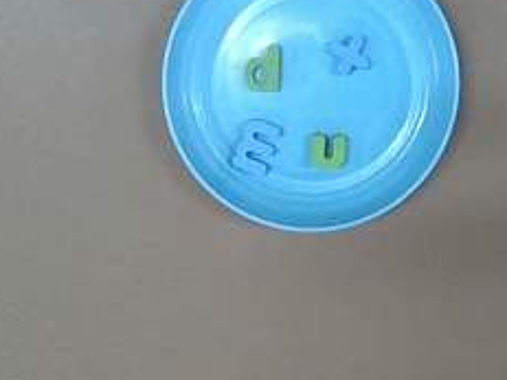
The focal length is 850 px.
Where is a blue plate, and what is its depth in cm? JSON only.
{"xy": [310, 66], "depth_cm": 59.2}
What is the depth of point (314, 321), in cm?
61.4
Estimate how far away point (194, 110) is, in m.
0.586
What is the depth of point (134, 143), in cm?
59.8
